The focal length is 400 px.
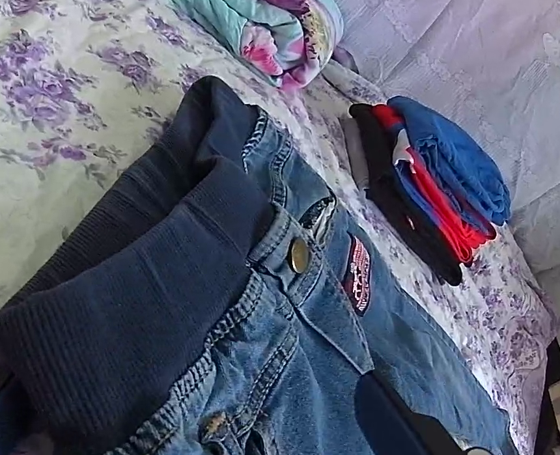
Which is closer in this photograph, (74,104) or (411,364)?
(74,104)

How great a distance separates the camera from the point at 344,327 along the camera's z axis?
21.2cm

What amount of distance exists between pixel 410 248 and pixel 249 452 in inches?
18.57

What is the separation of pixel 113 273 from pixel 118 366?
1.07 inches

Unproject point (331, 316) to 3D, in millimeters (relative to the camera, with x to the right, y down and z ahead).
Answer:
(28, 46, 206)

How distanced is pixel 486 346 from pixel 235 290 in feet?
2.594

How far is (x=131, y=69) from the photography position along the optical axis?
0.238 metres

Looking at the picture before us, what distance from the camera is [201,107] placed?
8.41 inches

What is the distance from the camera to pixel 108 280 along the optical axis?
3.93 inches

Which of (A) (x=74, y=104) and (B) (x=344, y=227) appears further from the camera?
(B) (x=344, y=227)

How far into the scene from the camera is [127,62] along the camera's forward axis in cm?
24.0

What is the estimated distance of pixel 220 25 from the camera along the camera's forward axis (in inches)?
16.09

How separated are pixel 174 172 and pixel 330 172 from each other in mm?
284

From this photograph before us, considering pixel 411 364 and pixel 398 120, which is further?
pixel 398 120

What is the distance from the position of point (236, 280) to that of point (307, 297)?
5.5 centimetres

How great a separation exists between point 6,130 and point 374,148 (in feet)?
1.574

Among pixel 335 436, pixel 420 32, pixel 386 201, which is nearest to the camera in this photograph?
pixel 335 436

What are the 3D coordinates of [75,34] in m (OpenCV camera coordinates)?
(-0.122, -0.128, 0.211)

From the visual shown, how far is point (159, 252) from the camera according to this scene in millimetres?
124

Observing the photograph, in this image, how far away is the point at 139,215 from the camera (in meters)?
0.148

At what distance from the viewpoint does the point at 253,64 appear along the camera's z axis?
428mm

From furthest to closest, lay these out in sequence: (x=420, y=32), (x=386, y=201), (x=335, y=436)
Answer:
1. (x=420, y=32)
2. (x=386, y=201)
3. (x=335, y=436)

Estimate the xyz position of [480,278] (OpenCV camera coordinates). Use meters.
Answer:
(0.449, 0.098, 0.803)
